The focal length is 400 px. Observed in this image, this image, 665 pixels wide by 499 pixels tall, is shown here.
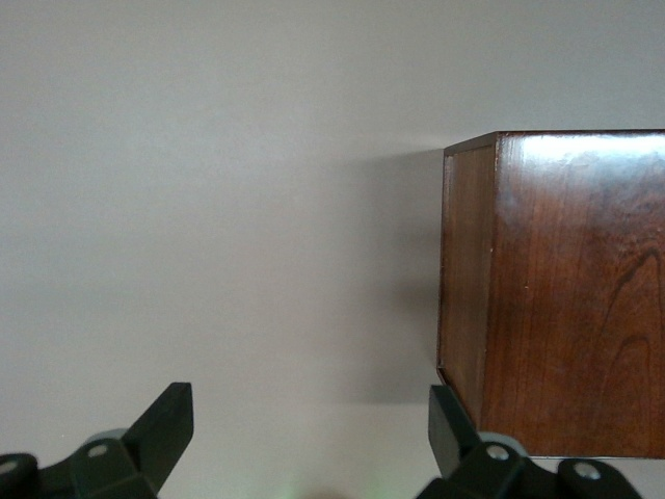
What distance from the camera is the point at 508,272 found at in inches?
15.73

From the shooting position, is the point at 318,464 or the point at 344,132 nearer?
the point at 344,132

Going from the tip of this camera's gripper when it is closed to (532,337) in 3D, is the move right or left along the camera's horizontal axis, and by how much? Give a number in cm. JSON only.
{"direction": "right", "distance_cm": 21.2}

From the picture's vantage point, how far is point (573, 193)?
1.262 ft

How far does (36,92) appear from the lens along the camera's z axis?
59.0 centimetres

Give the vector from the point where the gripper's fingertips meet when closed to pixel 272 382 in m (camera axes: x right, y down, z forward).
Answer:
(-0.093, 0.147, 0.492)

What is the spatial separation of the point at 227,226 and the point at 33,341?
382 millimetres

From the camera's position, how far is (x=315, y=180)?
600 millimetres

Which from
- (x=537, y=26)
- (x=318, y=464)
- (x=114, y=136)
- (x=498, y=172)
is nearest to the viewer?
(x=498, y=172)

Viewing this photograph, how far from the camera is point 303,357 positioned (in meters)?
0.648

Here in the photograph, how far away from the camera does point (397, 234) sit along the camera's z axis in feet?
1.998

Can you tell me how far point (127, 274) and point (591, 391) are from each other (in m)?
0.645

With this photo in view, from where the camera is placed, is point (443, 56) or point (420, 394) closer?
point (443, 56)

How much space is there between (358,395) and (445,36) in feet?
1.823

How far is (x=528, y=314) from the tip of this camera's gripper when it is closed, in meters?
0.318

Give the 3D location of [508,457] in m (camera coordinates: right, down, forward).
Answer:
(0.044, 0.052, 0.101)

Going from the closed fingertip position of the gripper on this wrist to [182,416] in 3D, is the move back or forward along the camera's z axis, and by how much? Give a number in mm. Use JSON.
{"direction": "back", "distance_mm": 21}

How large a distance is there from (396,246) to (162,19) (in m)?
0.470

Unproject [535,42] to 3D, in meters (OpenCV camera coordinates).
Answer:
(0.279, -0.296, 0.558)

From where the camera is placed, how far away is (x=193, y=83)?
1.910ft

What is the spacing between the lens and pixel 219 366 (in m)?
0.655

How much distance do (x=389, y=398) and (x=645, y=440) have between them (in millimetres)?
336

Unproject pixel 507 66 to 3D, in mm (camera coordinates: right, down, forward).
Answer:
(243, -266, 565)

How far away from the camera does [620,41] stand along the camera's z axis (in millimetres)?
555

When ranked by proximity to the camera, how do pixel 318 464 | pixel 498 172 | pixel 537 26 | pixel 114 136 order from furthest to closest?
pixel 318 464 > pixel 114 136 > pixel 537 26 > pixel 498 172

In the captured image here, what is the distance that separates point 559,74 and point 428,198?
0.818 ft
